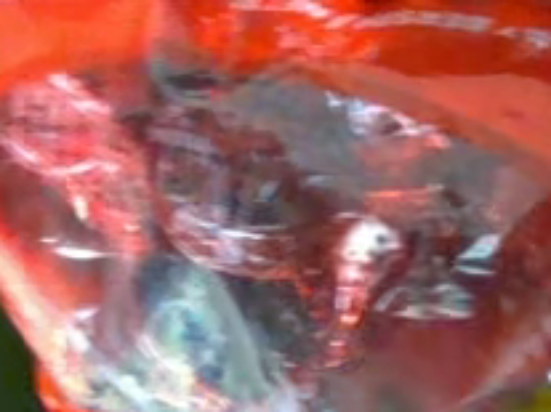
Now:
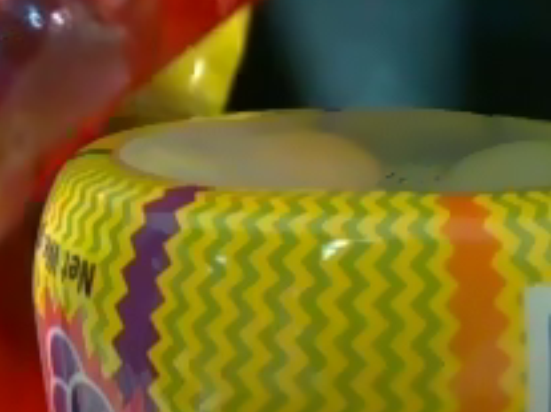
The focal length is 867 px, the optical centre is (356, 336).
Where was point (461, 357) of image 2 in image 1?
out of view
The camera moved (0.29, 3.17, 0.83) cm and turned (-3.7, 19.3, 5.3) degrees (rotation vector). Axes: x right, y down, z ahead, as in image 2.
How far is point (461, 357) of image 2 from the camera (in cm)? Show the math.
In image 1: out of view, so can't triangulate
Depth ≈ 5.6 cm
